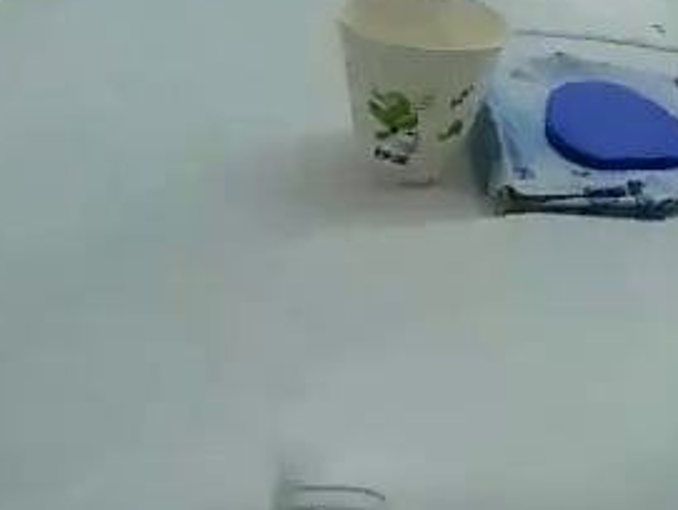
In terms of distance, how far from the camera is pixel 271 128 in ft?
0.93

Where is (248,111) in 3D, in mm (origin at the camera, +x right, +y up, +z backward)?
(-52, 83, -294)

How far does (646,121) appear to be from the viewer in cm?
28.1

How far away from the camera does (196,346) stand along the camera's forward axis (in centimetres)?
20.2

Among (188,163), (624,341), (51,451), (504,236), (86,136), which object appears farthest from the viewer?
(86,136)

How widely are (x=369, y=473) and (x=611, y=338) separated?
119 mm

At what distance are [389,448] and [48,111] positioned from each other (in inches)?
11.81

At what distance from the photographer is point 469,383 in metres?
0.19

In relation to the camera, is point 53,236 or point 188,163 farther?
point 188,163

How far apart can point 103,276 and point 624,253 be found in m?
0.24

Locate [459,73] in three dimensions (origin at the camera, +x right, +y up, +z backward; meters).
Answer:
(0.047, 0.073, -0.199)

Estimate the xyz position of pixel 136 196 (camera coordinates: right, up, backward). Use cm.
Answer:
(-10.2, 3.1, -25.4)

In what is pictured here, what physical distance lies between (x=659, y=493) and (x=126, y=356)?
0.717ft

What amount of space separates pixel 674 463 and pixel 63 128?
14.50 inches

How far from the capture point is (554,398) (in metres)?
0.19

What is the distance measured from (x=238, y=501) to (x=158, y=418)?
0.146ft

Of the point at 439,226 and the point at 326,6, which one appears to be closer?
the point at 439,226

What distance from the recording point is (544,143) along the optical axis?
26.9 centimetres

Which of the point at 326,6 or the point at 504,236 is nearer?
the point at 504,236

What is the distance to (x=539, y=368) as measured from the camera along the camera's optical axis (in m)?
0.20

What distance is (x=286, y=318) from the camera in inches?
8.25

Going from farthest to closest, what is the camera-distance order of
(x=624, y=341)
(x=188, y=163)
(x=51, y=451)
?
(x=188, y=163)
(x=624, y=341)
(x=51, y=451)

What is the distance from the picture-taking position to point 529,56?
34.2cm
